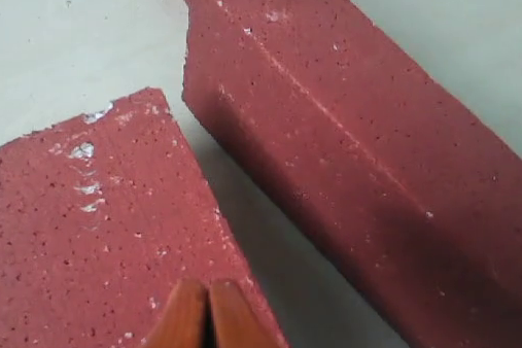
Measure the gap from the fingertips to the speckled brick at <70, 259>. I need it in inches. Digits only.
4

